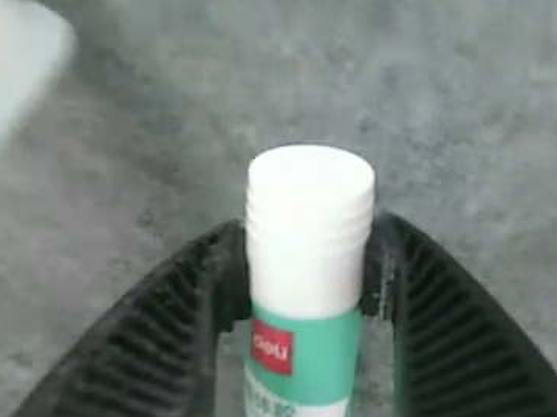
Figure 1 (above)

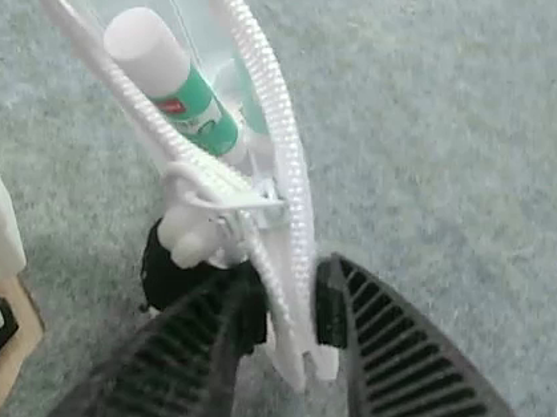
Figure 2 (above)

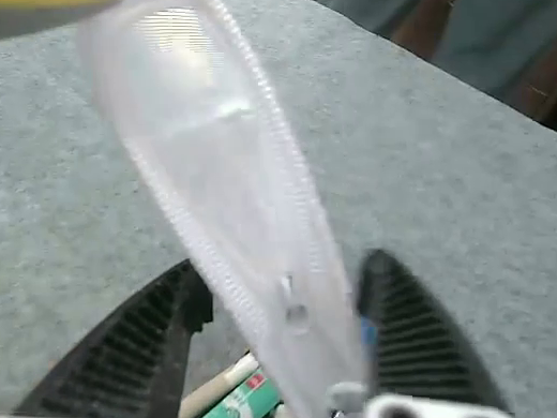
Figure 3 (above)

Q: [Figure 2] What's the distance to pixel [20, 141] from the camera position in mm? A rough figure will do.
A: 324 mm
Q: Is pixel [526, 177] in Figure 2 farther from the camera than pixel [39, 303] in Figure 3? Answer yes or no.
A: yes
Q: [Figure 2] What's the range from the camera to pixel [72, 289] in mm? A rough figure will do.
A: 292 mm
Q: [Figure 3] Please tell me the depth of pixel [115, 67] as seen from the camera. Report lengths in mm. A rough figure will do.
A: 123 mm
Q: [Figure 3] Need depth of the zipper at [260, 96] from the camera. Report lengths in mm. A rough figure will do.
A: 122 mm
